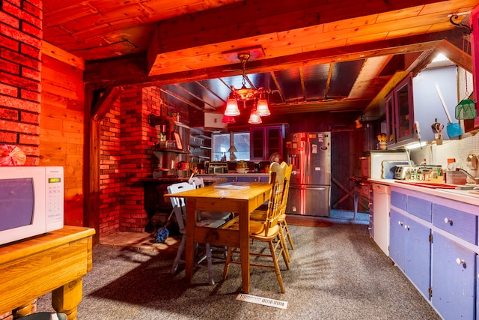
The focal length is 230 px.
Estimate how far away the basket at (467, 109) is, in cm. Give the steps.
Edge pixels: (454, 110), (476, 111)
True size ≈ 16.8 cm
Size in the image = √((476 − 454)² + (111 − 110)²) = 22 px
Distance = focal length × true size ÷ size in the image = 230 × 16.8 ÷ 22 = 175.6 cm
